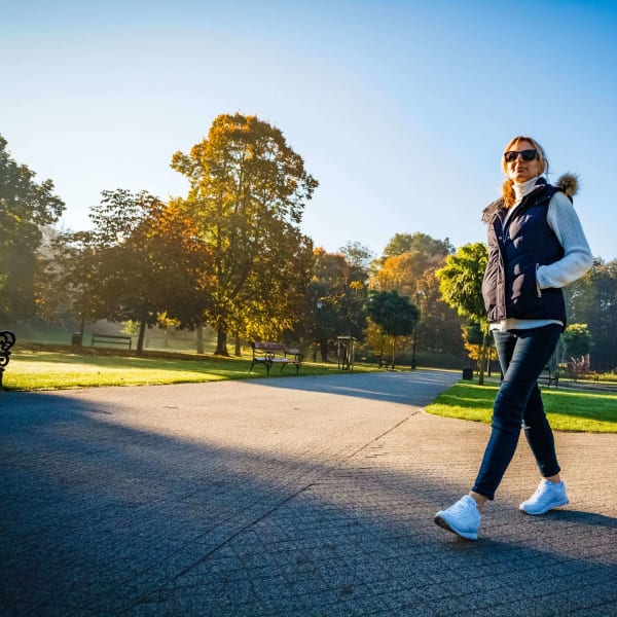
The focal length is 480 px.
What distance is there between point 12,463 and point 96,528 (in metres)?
1.36

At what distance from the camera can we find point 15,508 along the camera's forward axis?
228cm

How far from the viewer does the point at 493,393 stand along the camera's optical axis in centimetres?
1400

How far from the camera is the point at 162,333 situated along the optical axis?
71438mm

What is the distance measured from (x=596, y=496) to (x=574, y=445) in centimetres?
232

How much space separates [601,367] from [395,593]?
80.8m

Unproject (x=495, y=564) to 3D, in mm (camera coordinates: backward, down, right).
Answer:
(-2002, 1064, 777)

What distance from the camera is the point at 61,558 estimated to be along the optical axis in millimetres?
1788

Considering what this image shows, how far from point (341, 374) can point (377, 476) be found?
1750 centimetres

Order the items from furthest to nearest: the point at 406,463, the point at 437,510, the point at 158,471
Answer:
the point at 406,463, the point at 158,471, the point at 437,510

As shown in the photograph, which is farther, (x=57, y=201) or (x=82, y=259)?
(x=57, y=201)

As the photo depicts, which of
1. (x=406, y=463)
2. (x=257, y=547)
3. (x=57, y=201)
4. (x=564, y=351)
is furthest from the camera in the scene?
(x=564, y=351)

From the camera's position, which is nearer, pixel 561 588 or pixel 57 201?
pixel 561 588

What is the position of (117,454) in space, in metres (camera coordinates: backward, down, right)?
(-3.58, 1.08, -1.42)

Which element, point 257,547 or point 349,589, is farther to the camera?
point 257,547

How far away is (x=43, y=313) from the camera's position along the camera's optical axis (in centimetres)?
2555

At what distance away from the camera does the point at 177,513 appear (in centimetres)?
239

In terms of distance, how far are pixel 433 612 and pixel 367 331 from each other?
4595 cm

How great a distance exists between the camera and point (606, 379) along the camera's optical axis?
146 ft

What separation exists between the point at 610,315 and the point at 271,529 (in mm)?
89545

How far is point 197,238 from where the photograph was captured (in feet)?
93.8

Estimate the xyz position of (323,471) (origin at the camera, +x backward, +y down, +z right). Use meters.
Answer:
(-3.47, 1.17, 0.11)

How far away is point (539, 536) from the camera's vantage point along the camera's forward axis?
7.84 feet
